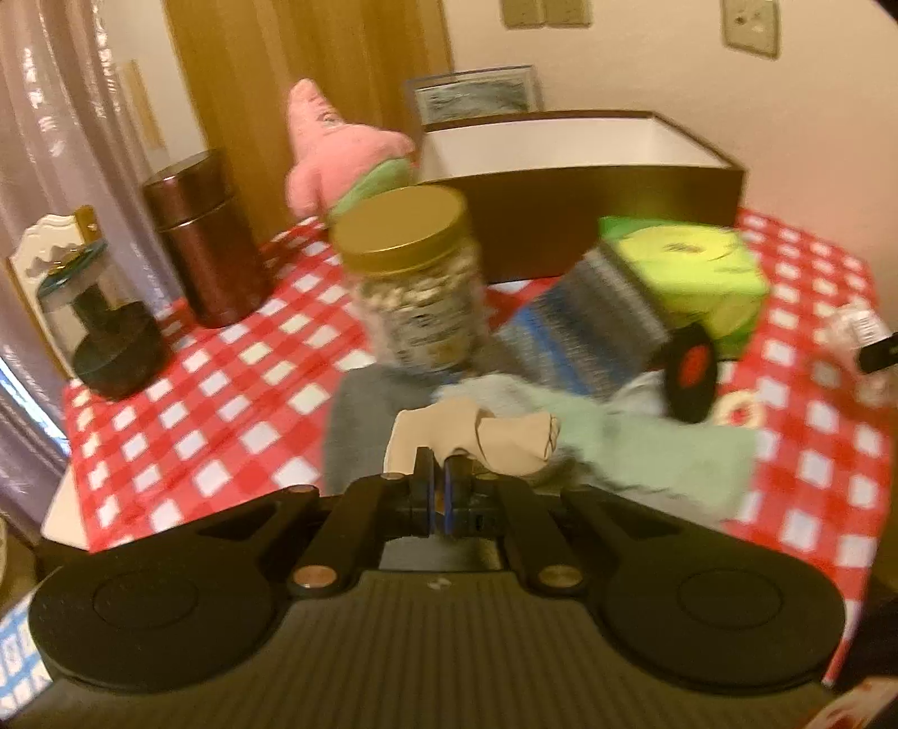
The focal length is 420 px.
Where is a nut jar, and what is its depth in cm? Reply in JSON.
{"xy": [409, 254], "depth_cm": 24.7}
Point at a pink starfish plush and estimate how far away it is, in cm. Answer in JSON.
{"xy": [344, 163], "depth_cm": 48.8}
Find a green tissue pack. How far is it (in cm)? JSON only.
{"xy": [702, 274], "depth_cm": 25.9}
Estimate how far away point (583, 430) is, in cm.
22.3
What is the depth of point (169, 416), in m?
0.355
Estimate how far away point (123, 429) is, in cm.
34.9
